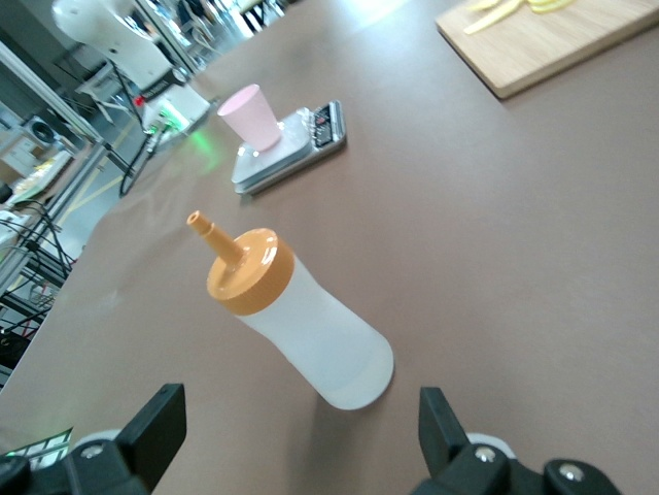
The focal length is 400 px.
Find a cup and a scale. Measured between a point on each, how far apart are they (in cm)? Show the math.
Cup: at (248, 113), depth ≈ 59.9 cm
Scale: at (312, 134), depth ≈ 63.9 cm
Gap across the image ≈ 9.6 cm
Depth gap = 63.9 − 59.9 = 4.0 cm
Total distance = √(gap across the image² + depth gap²) = √(9.6² + 4.0²) = 10.4 cm
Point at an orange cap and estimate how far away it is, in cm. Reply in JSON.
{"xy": [250, 273], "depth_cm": 22.2}
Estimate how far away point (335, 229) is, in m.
0.482
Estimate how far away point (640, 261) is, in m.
0.276
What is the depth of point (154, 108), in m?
1.106
